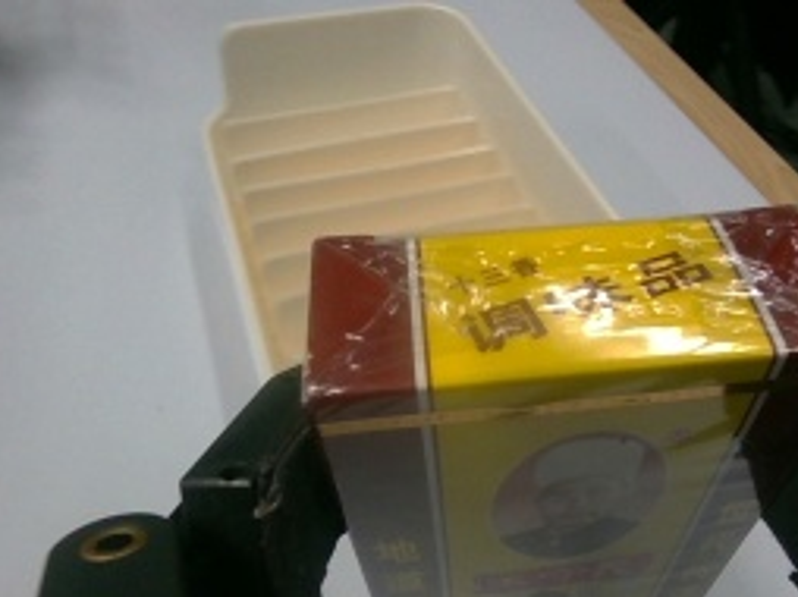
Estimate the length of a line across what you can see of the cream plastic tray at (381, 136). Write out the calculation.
Real size ≈ 14.6 cm
Edges: (229, 212), (511, 81)
Size in pixels = √((511 − 229)² + (212 − 81)²) = 311 px
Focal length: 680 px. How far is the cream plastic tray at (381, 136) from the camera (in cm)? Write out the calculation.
Distance from the camera = focal length × real size / size in pixels = 680 × 14.6 / 311 = 31.9 cm
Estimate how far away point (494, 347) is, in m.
0.063
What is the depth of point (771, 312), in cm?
6.4
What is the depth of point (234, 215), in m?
0.307
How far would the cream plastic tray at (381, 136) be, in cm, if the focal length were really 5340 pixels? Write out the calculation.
Distance from the camera = focal length × real size / size in pixels = 5340 × 14.6 / 311 = 250.7 cm
